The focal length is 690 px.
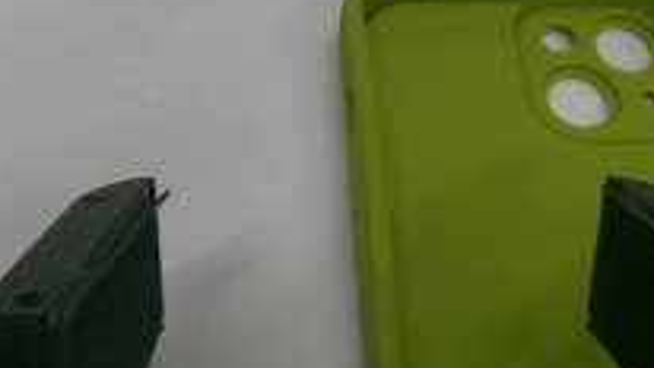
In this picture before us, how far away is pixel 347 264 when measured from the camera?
123 millimetres

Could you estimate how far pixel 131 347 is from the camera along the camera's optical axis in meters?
0.083

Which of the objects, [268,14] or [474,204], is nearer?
[474,204]

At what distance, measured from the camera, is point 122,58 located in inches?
5.50

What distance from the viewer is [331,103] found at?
0.138 m

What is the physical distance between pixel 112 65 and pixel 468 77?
2.82 inches

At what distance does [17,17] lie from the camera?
0.143m

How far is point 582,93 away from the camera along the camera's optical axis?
141mm

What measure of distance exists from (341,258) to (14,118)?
0.069m

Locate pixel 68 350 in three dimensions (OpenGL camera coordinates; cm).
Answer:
(-2.5, -1.6, -6.5)

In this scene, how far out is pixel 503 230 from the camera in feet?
0.405

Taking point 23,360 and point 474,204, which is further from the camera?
point 474,204

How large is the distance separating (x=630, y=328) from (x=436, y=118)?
57mm

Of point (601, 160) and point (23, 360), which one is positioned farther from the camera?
point (601, 160)

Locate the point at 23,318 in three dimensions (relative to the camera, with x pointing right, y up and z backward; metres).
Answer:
(-0.028, -0.012, -0.062)

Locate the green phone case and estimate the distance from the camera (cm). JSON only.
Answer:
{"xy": [490, 325], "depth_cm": 11.6}

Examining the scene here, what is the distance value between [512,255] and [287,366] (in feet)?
0.143

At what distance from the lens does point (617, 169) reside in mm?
130
